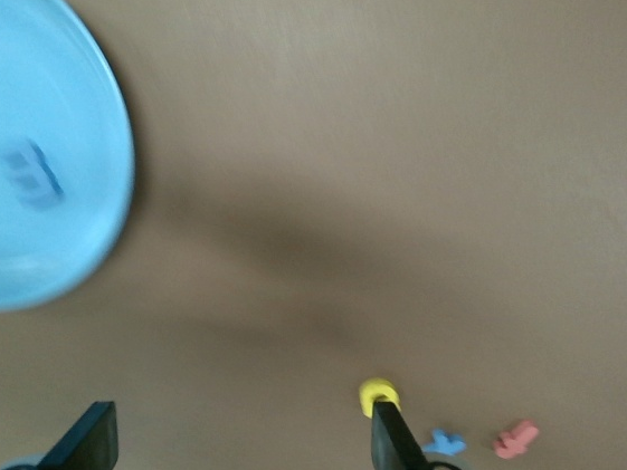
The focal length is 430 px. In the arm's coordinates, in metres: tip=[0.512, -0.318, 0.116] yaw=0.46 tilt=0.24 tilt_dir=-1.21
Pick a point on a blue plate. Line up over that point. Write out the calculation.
Blue plate: at (21, 189)
Spot straight below the gripper: (261, 278)
Gap right in the image: about -0.142 m
Gap up in the image: about 0.064 m
Image right, in the arm's axes = (cos(yaw), sin(yaw)) = (cos(0.46), sin(0.46)) = (0.896, 0.444)
Image up, in the arm's axes = (-sin(yaw), cos(yaw)) = (-0.444, 0.896)
Move = gap right * image right + gap up * image up = -0.142 * (0.896, 0.444) + 0.064 * (-0.444, 0.896) = (-0.156, -0.006) m
New position = tip + move = (0.512, -0.318) + (-0.156, -0.006) = (0.356, -0.324) m
Length of the move = sqrt((-0.156)^2 + (-0.006)^2) = 0.156 m
Already lined up (within 0.02 m)? 0.156 >= 0.02, so no
